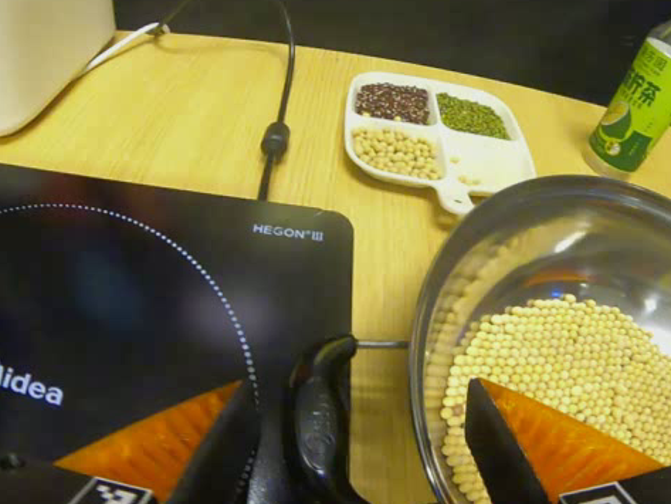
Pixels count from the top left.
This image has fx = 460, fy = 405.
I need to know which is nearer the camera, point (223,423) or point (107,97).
Point (223,423).
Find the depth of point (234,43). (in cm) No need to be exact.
About 42 centimeters.
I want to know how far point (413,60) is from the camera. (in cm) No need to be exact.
About 52 centimeters.
